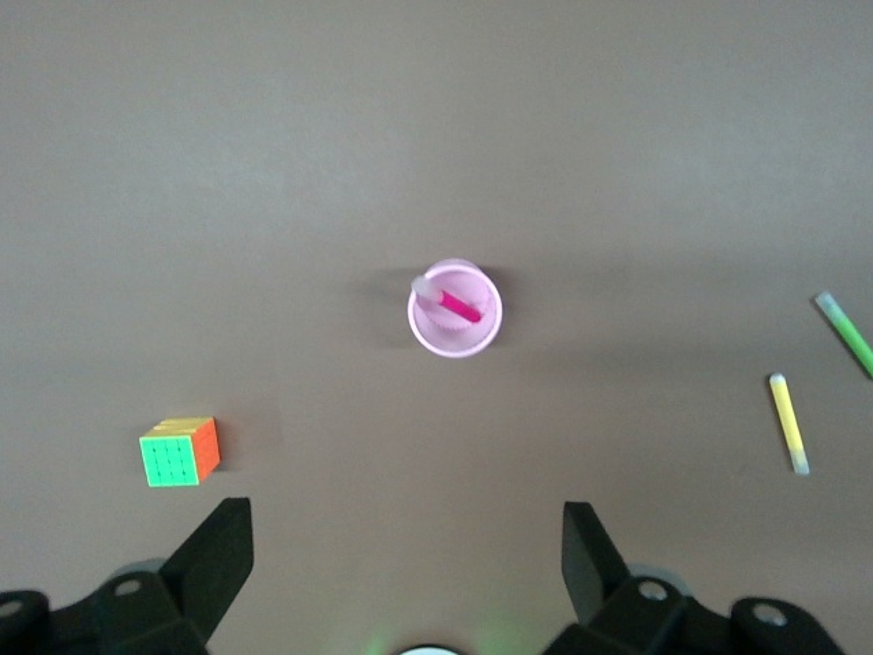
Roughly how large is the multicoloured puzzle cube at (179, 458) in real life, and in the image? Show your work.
Physical size: about 7.9 cm
Endpoints: (177, 417), (181, 484)
Size in the image = sqrt((181 - 177)^2 + (484 - 417)^2) = 67 px
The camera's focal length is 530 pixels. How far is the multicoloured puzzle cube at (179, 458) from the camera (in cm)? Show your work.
Distance = focal length * physical size / size in the image = 530 * 7.9 / 67 = 62.5 cm
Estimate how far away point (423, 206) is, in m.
0.579
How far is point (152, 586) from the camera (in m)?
0.106
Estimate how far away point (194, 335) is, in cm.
61.5
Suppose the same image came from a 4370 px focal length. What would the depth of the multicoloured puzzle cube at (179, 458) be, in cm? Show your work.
Distance = focal length * physical size / size in the image = 4370 * 7.9 / 67 = 515.3 cm
